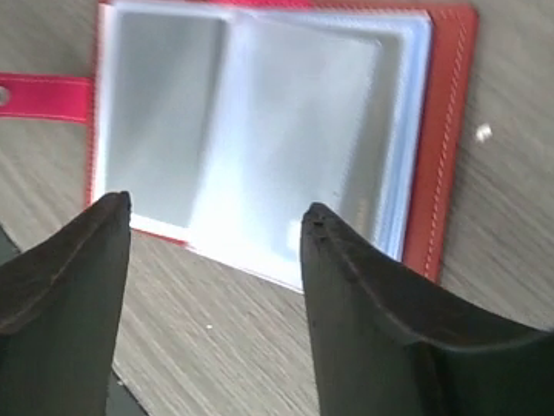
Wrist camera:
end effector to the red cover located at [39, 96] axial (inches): 4.2
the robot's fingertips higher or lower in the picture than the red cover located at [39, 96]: lower
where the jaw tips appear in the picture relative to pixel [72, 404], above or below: above
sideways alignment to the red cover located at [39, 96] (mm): 82 left
